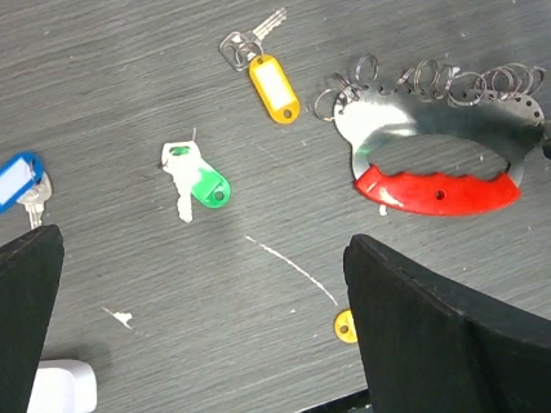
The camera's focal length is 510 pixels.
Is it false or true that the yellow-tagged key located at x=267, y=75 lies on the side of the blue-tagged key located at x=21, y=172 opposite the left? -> True.
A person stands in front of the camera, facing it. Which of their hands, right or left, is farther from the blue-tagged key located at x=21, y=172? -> Left.
